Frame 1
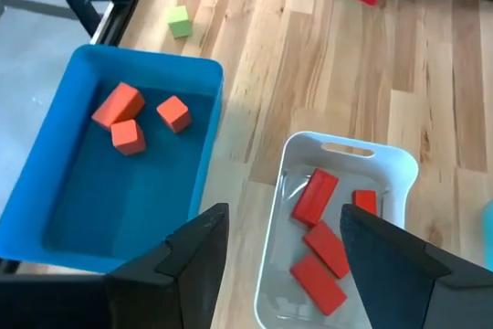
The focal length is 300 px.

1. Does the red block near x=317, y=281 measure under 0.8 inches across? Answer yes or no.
no
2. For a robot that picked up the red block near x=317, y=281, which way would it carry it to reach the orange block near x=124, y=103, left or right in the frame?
left
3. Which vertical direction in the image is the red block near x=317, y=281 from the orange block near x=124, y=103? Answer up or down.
down
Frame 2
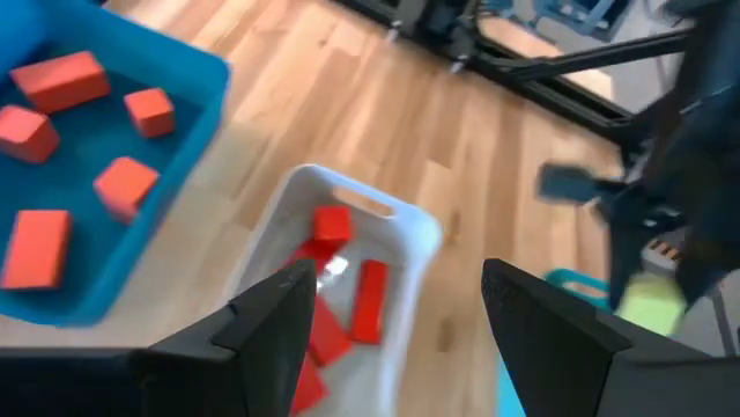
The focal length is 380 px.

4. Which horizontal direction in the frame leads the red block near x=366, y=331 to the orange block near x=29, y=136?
left
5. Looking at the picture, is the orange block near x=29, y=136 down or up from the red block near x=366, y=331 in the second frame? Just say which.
up
